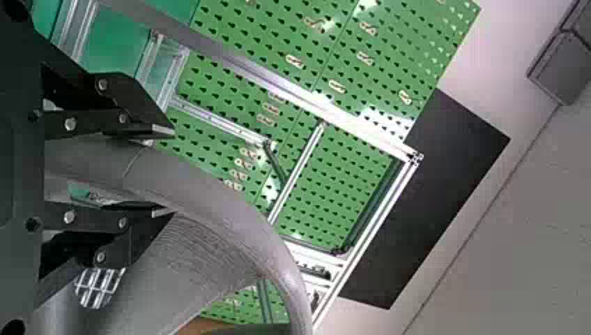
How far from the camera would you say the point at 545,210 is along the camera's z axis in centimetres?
157.8

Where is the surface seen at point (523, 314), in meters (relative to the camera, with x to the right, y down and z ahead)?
(1.169, 0.741, 1.523)

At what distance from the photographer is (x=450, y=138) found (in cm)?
151.6

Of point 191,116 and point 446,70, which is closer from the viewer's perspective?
point 191,116

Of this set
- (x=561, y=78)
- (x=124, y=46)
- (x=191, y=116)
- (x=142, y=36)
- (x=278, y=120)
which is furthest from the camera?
(x=561, y=78)

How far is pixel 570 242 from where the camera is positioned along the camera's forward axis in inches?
57.65

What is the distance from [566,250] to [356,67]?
1.38 meters

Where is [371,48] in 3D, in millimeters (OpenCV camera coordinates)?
(308, -486, 1201)

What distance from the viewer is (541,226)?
5.155 feet

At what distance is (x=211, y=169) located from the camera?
1.21 meters

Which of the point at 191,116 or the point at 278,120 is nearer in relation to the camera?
the point at 191,116

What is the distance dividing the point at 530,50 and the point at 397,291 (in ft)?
4.80

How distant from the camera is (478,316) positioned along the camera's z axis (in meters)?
1.69

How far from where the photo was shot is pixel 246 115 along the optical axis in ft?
3.85

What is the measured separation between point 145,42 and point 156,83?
14.05 inches

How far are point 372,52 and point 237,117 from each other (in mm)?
602

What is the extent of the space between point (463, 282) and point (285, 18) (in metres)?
1.76

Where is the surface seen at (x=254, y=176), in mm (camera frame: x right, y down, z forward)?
(-169, 29, 1264)

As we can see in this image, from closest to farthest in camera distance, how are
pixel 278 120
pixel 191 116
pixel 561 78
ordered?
1. pixel 191 116
2. pixel 278 120
3. pixel 561 78

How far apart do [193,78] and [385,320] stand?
1.78 m

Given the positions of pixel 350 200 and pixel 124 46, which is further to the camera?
pixel 350 200

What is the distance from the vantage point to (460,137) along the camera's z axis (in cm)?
152.8

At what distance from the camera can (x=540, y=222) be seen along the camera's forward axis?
5.184 ft
